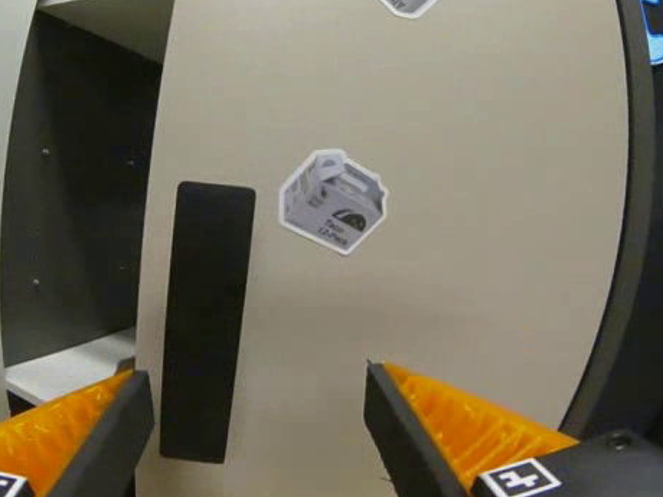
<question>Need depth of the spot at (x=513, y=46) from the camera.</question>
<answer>About 7.9 inches</answer>
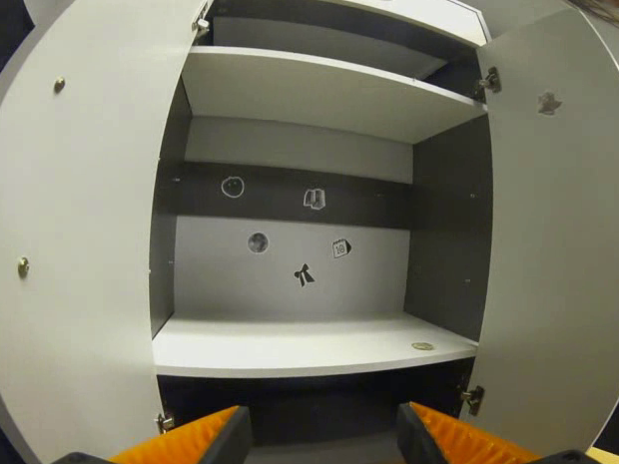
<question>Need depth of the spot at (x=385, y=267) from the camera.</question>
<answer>About 28.1 inches</answer>
